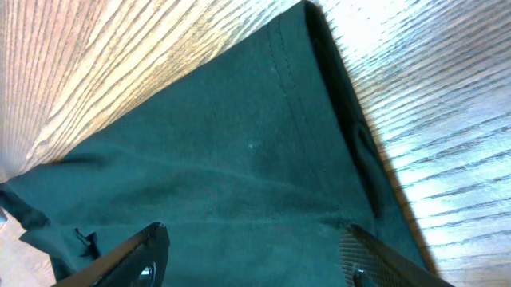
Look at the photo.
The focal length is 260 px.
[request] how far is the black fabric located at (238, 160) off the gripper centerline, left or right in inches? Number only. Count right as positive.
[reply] -0.4
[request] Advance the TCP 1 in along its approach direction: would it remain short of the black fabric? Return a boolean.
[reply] true
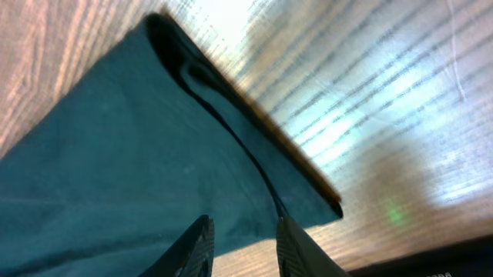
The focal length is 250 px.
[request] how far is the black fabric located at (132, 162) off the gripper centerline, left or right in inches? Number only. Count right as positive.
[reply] -3.3
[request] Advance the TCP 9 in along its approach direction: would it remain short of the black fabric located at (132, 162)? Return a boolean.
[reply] false
